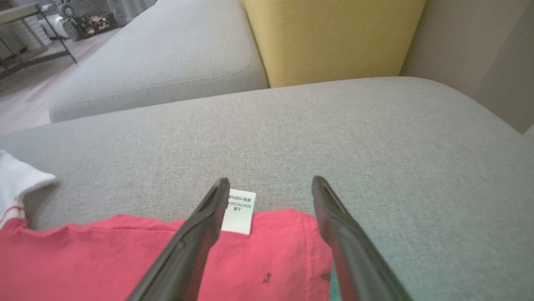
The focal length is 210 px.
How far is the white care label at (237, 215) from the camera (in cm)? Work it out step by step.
True size ≈ 3.6 cm
Edges: (235, 232), (242, 190)
Size in the image = √((242 - 235)² + (232 - 190)²) = 43 px
Depth = focal length · true size / size in the image = 210 · 3.6 / 43 = 17.6 cm
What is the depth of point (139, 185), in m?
0.205
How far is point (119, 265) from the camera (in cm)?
15.0
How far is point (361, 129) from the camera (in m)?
0.242
